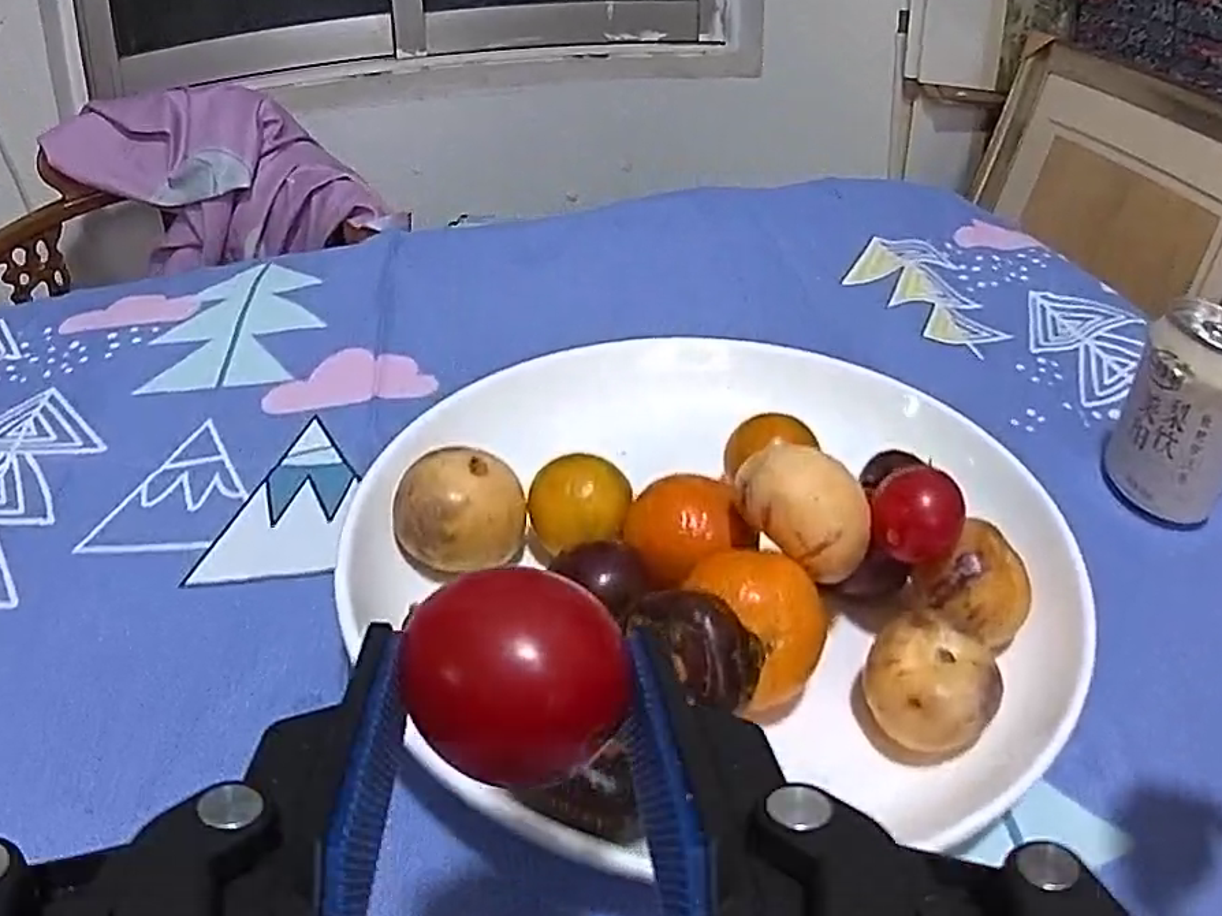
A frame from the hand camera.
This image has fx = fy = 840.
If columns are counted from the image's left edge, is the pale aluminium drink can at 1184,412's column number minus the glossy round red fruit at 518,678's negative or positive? positive
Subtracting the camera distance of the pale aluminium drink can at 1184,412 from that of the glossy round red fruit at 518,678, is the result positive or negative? negative
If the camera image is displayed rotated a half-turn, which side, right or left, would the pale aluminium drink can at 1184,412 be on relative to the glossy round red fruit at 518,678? left
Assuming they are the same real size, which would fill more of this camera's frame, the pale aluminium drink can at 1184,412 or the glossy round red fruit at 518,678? the glossy round red fruit
